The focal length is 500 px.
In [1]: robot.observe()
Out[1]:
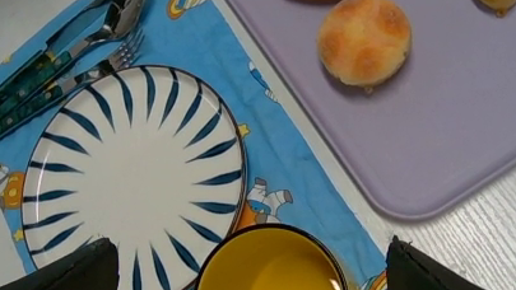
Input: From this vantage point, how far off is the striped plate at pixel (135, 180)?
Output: 0.403 m.
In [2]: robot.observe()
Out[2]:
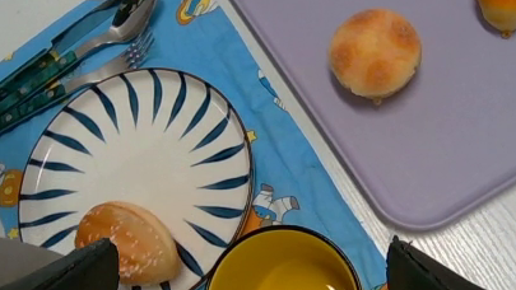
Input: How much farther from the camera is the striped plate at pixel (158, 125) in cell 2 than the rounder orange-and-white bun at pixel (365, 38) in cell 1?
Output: 0.072 m.
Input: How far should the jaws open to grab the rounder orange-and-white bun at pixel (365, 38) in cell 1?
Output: 0.064 m.
